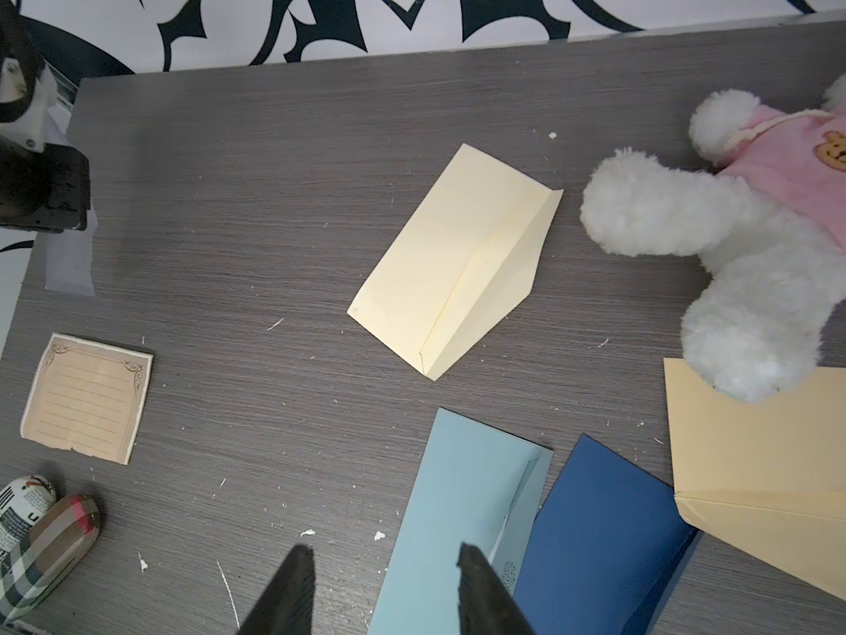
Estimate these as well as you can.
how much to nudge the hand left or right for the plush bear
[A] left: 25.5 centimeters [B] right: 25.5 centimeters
B

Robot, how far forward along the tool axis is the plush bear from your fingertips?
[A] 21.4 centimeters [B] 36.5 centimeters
A

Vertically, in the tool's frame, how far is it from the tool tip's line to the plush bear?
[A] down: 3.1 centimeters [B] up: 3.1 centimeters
B

